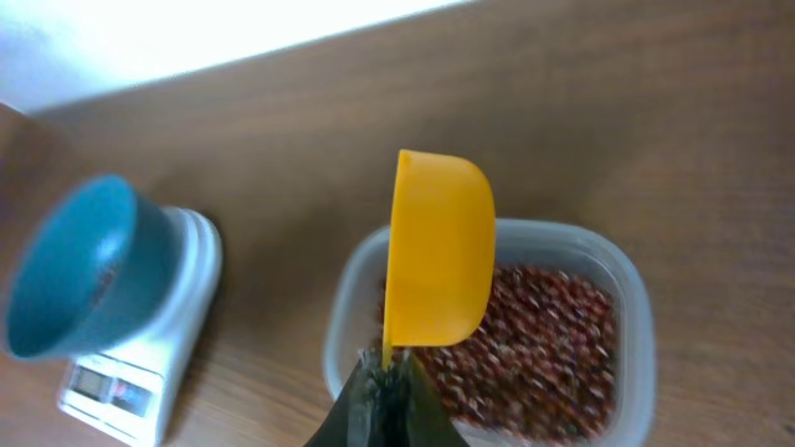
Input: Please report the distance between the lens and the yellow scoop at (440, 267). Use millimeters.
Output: It's about 103 millimeters away.
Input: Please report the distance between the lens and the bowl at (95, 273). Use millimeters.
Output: It's about 428 millimeters away.
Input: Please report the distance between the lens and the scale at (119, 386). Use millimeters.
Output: It's about 374 millimeters away.
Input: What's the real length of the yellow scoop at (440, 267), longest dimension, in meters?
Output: Estimated 0.053 meters.
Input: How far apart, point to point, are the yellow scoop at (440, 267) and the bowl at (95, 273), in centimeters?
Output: My estimate is 46.7 centimeters.
